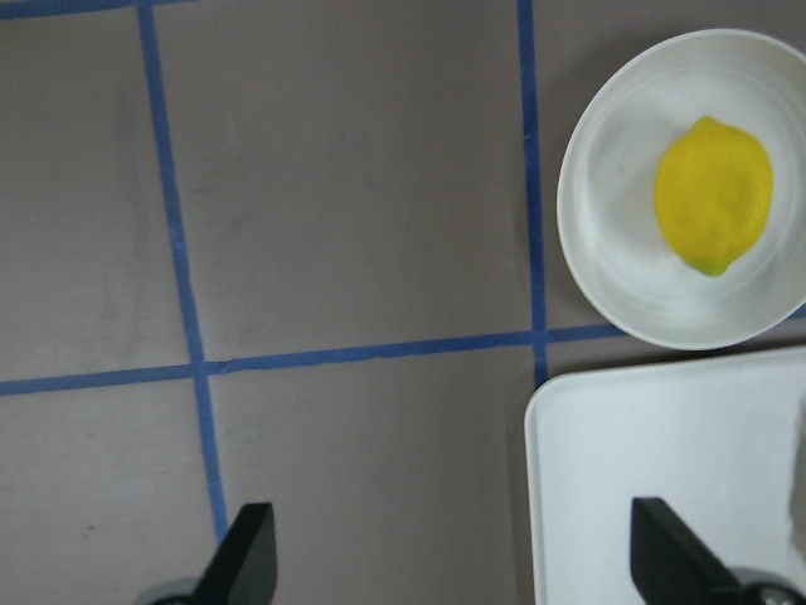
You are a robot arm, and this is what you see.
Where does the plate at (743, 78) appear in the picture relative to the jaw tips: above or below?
Above.

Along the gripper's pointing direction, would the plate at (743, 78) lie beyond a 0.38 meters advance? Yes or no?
No.

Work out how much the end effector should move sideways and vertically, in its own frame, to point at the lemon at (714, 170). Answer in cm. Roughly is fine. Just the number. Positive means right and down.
(16, -11)

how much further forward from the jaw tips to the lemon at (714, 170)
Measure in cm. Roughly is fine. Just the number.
19

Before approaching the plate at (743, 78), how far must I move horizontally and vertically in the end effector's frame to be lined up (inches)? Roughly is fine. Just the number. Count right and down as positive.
(8, -7)

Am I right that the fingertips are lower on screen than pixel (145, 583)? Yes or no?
No.

